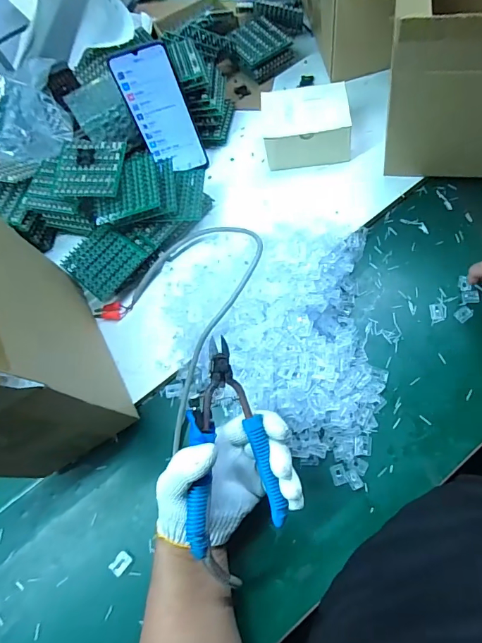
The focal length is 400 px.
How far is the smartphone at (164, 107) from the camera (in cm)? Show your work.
Edge pixels: (133, 48), (181, 171)
Physical span parallel to the image plane ≈ 18.1 cm
Span in pixels = √((181 − 133)² + (171 − 48)²) = 132 px
Distance = focal length × physical span / span in pixels = 400 × 18.1 / 132 = 54.8 cm
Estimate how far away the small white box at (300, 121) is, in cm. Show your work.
Edge pixels: (261, 133), (351, 121)
Physical span parallel to the image plane ≈ 13.1 cm
Span in pixels = √((351 − 261)² + (133 − 121)²) = 91 px
Distance = focal length × physical span / span in pixels = 400 × 13.1 / 91 = 57.6 cm
